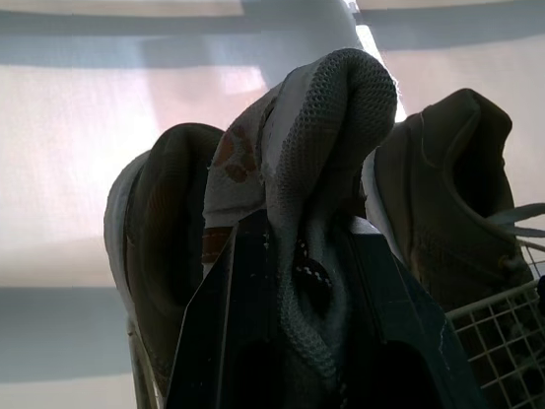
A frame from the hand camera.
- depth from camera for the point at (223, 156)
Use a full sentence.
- Seen from the camera, the point at (223, 156) lies at a depth of 0.106 m.
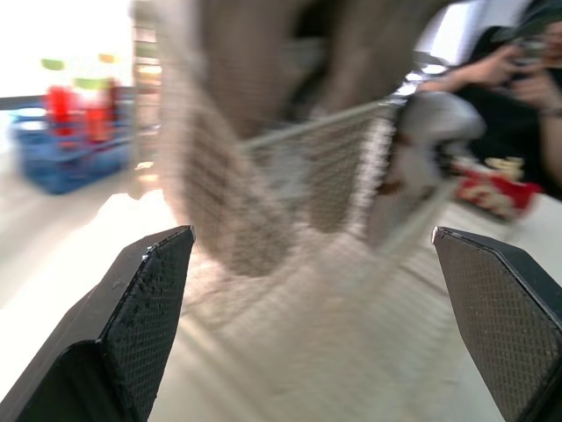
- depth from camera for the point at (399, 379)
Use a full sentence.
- Seen from the camera, the point at (399, 379) lies at a depth of 0.281 m.
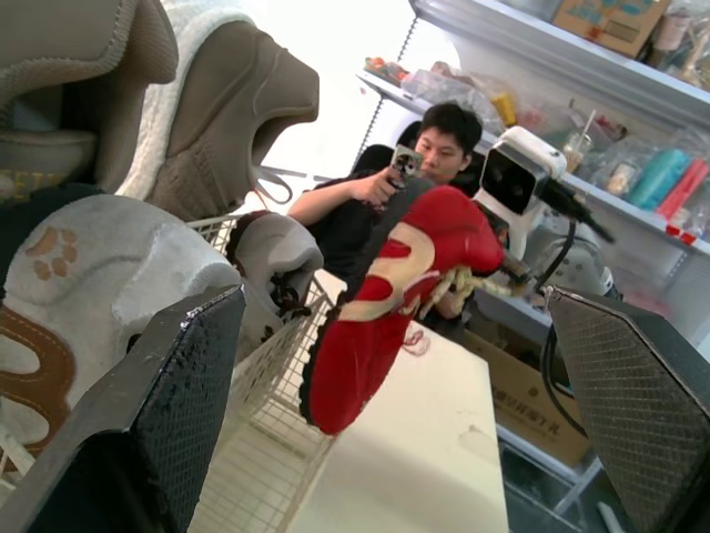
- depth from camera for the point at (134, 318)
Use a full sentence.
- Seen from the camera, the point at (134, 318) lies at a depth of 0.132 m.
